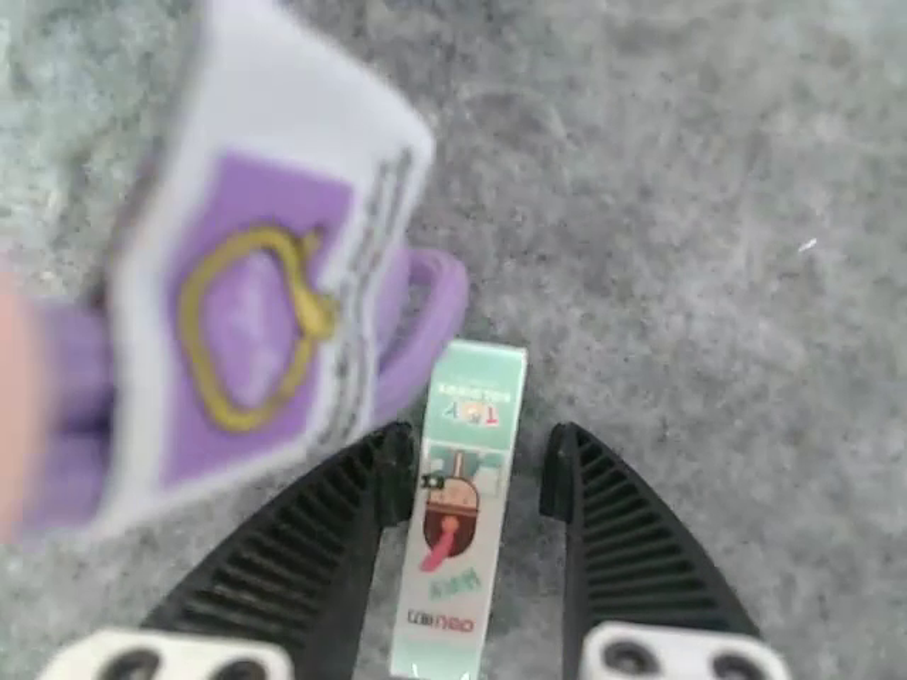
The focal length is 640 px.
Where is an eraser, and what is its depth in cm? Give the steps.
Location: (479, 376)
Edges: (414, 506), (502, 519)
Apparent span = √((502 − 414)² + (519 − 506)²) = 89 px
Real span ≈ 1.6 cm
Distance from the camera = focal length × real span ÷ apparent span = 640 × 1.6 ÷ 89 = 11.5 cm
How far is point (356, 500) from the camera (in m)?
0.107
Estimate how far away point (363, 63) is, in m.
0.129
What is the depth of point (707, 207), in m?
0.123
